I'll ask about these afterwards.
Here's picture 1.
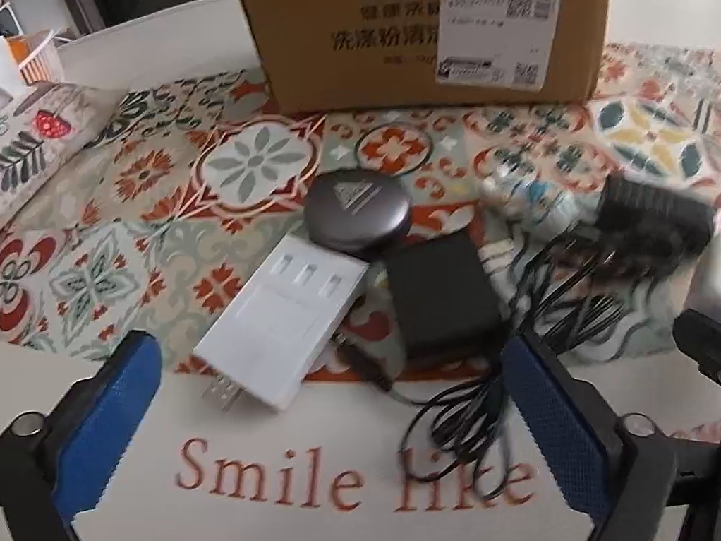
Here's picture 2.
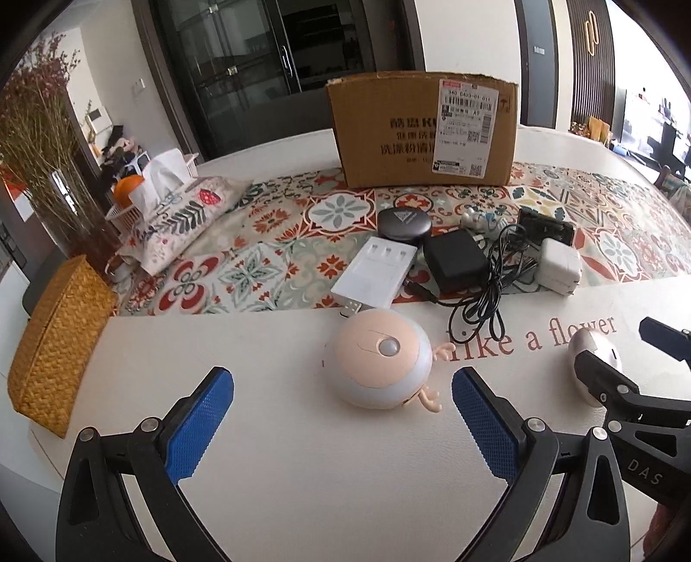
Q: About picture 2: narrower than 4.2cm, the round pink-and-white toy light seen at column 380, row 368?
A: no
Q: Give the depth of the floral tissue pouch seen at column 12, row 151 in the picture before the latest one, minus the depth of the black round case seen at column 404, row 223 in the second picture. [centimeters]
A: 5.8cm
